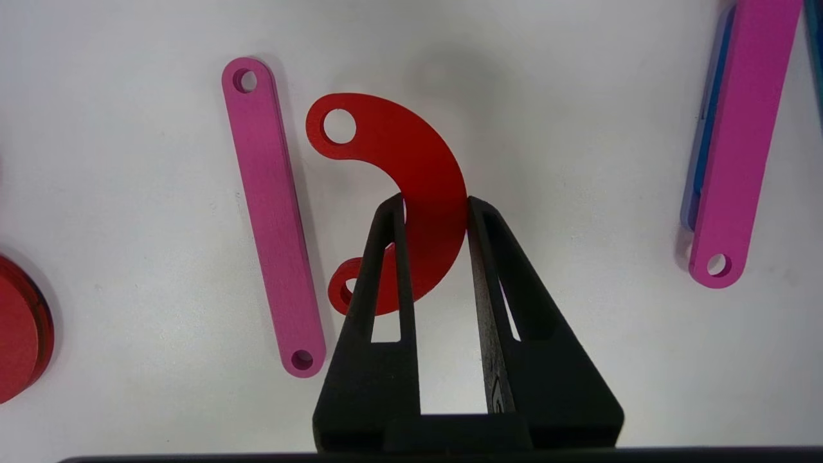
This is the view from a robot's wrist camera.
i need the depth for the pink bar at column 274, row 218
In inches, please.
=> It's 6.5 in away.
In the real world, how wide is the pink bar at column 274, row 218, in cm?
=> Around 2.0 cm across.
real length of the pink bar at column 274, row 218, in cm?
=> Approximately 12.9 cm.
